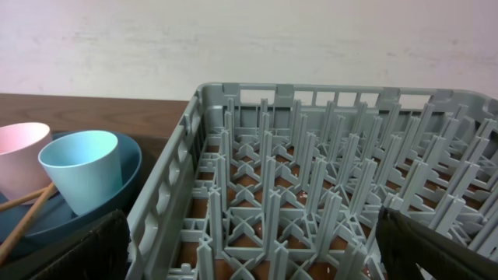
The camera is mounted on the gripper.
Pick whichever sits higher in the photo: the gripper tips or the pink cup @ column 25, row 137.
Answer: the pink cup @ column 25, row 137
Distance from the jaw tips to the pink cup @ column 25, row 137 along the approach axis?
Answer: 208 millimetres
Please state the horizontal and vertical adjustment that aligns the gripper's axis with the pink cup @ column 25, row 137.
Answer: 275 millimetres to the left / 55 millimetres down
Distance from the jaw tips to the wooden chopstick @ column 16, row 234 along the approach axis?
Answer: 89 millimetres
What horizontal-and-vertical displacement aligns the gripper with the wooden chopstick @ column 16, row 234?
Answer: 199 millimetres to the left / 93 millimetres down
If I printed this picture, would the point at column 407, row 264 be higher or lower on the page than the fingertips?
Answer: lower
